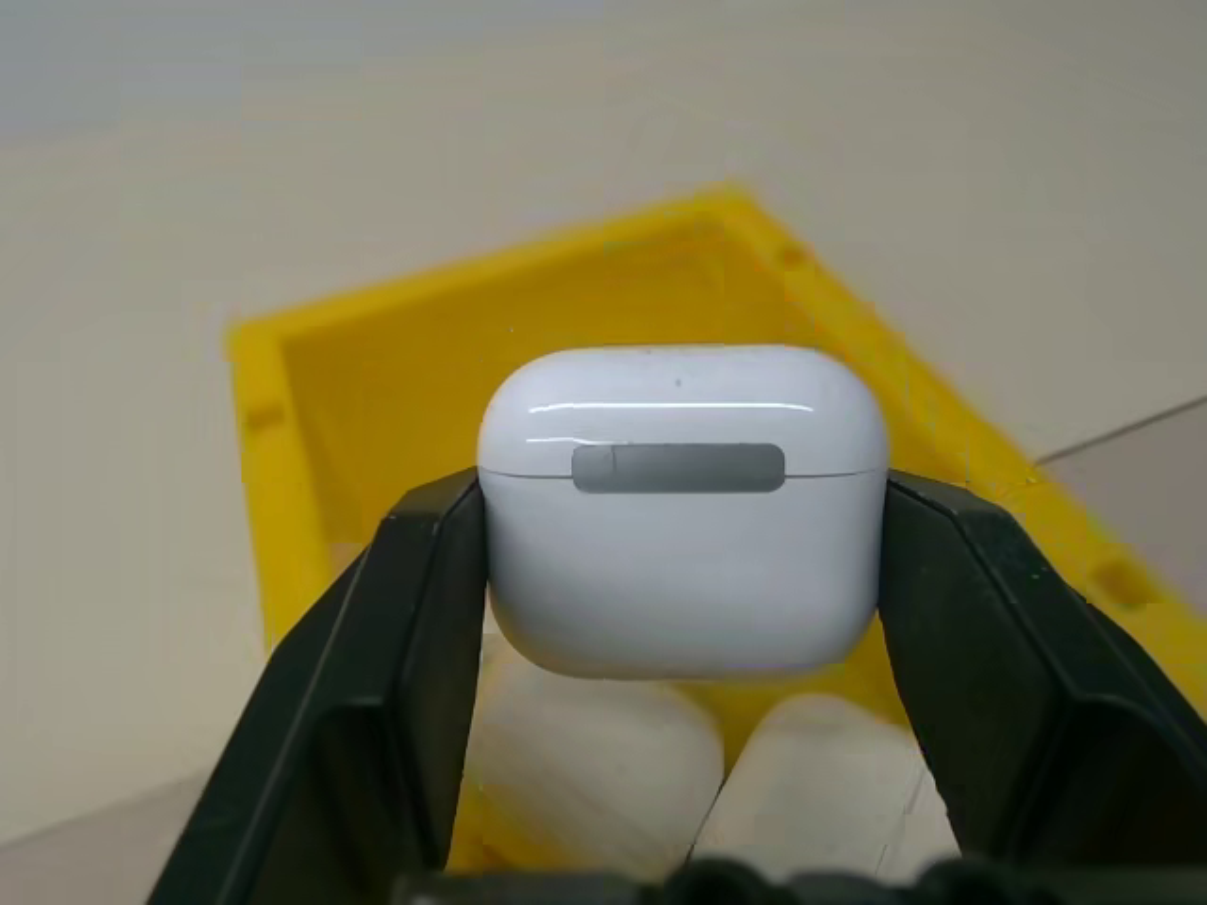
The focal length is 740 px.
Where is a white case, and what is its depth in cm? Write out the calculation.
Location: (683, 506)
Opposite edges: (488, 516), (882, 510)
Span in the image = sqrt((882 - 488)^2 + (516 - 510)^2) = 394 px
Actual span: about 4.6 cm
Distance from the camera = focal length * actual span / span in the image = 740 * 4.6 / 394 = 8.6 cm
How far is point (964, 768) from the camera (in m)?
0.070
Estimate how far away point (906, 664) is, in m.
0.083
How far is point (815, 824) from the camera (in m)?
0.130
